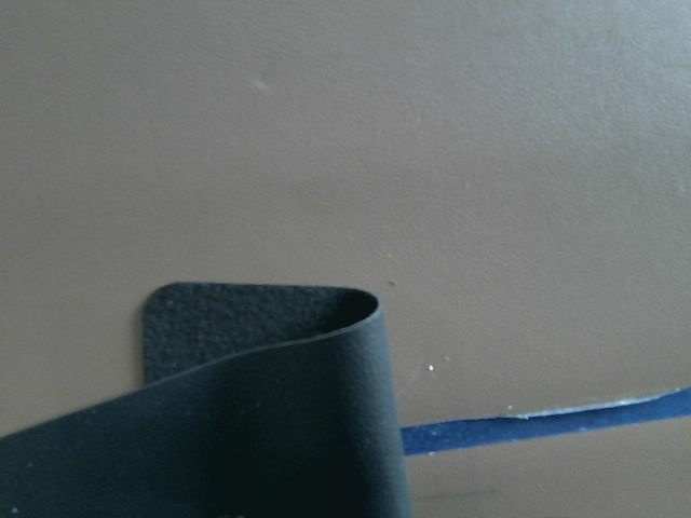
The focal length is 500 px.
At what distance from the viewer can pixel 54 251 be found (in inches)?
5.40

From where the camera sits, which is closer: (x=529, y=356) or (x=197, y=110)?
(x=197, y=110)

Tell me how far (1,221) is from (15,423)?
0.060 m

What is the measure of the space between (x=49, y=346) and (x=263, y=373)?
0.205 ft

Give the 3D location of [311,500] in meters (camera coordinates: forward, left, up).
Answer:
(0.139, 0.010, -0.067)

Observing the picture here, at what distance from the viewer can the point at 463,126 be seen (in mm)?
139

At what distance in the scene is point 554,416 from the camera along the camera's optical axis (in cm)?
15.7

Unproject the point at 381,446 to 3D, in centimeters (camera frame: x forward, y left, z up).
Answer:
(14.1, -1.0, -5.3)

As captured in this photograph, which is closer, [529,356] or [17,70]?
[17,70]

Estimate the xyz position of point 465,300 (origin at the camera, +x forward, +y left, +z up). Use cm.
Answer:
(14.8, -3.5, -1.3)

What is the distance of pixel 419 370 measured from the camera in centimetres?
15.1

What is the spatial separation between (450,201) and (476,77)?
34mm

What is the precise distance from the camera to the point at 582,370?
6.11 inches

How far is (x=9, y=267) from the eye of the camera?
0.137 metres

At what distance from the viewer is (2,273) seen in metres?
0.137

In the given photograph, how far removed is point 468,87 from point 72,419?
0.147 metres

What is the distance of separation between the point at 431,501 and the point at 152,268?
113 millimetres

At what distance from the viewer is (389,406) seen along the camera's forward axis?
144mm

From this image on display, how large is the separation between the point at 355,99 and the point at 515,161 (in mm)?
48

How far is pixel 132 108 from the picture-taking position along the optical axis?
0.132m
